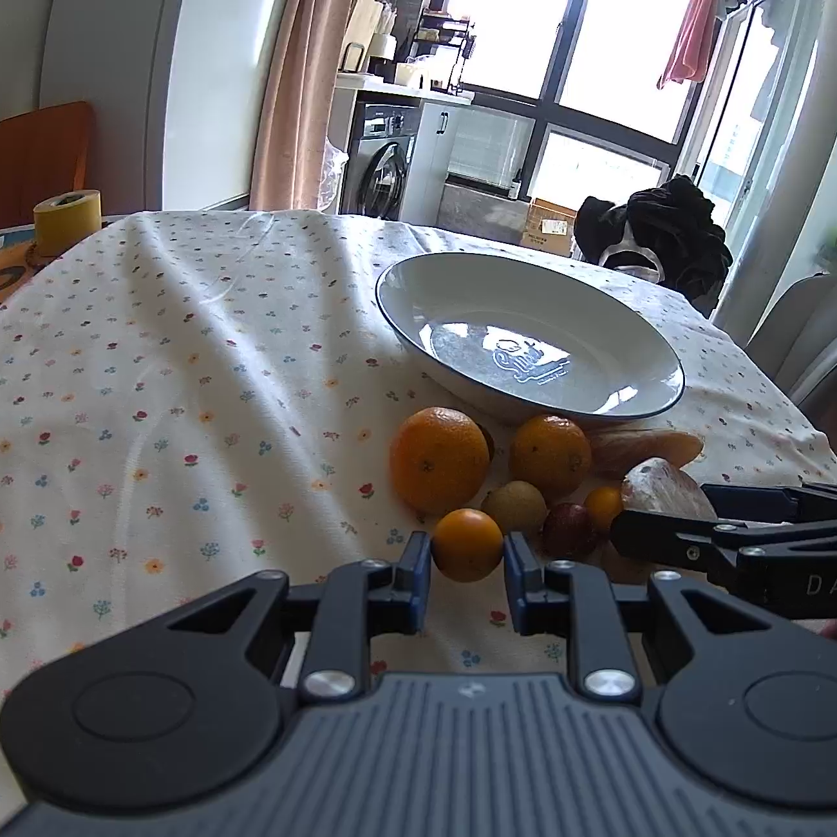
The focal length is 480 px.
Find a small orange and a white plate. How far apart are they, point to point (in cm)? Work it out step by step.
Small orange: pixel (438, 451), depth ≈ 18.8 cm
White plate: pixel (520, 338), depth ≈ 34.1 cm
Difference across the image ≈ 8.9 cm
Depth difference = 34.1 - 18.8 = 15.3 cm
Straight-line distance = sqrt(difference across the image^2 + depth difference^2) = sqrt(8.9^2 + 15.3^2) = 17.7 cm
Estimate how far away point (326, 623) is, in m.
0.075
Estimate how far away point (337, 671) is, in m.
0.062
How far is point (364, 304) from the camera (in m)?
0.317
